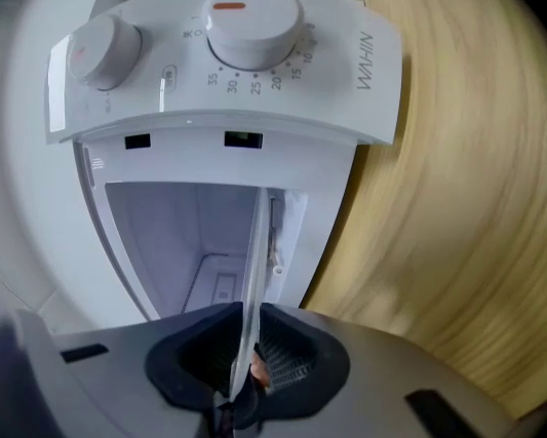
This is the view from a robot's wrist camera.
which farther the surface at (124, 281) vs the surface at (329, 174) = surface at (124, 281)
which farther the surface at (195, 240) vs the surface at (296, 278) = surface at (195, 240)
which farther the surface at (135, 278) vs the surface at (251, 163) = surface at (135, 278)
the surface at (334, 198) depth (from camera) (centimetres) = 12
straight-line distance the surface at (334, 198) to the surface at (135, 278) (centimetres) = 24
